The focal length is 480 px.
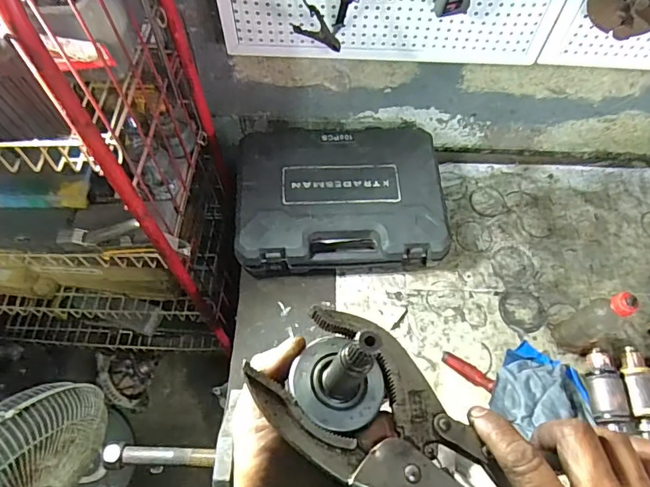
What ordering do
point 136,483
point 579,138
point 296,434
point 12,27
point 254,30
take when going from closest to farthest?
point 296,434, point 12,27, point 254,30, point 579,138, point 136,483

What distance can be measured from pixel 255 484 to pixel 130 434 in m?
1.15

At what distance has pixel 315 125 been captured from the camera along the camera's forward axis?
97.2 cm

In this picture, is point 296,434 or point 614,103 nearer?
point 296,434

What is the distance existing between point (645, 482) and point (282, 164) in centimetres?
73.6

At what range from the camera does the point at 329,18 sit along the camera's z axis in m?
0.71

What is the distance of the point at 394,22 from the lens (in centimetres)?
72.7

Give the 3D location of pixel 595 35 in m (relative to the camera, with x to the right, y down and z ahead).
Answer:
(0.413, -0.318, 0.724)

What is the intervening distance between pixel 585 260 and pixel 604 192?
174 mm

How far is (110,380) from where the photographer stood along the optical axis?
120.5 centimetres

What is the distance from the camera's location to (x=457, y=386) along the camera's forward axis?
0.78 meters

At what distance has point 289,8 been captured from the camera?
0.71m

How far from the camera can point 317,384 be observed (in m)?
0.29

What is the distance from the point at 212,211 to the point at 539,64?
708 mm

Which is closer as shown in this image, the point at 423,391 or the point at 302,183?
the point at 423,391

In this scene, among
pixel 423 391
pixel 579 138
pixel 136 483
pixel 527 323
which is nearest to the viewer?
pixel 423 391

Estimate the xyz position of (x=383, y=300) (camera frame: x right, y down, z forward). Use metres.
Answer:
(0.104, 0.101, 0.854)

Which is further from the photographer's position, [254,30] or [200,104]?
[200,104]

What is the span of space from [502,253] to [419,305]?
0.20m

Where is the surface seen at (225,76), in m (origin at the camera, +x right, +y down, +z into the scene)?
(-0.178, -0.300, 0.870)

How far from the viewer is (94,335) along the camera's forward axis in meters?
1.34

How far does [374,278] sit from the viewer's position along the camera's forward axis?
875 millimetres

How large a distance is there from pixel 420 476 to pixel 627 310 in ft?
1.71
